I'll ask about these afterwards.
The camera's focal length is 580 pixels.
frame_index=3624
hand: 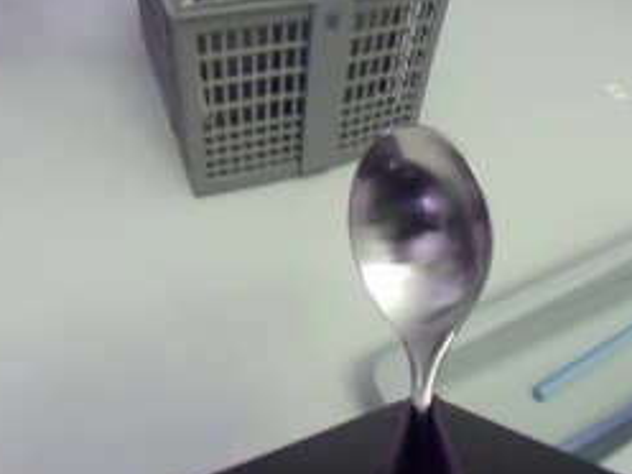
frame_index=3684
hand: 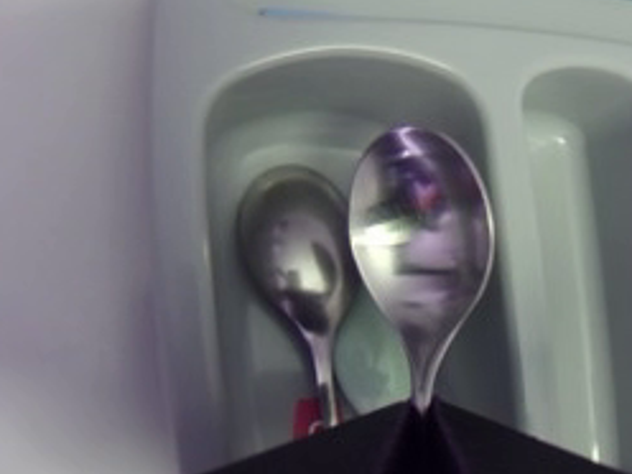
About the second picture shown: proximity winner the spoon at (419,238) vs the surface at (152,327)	spoon at (419,238)
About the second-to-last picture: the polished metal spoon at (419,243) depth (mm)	103
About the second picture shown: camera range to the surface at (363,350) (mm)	133
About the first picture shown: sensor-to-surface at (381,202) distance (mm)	106
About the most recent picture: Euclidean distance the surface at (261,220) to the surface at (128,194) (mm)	34
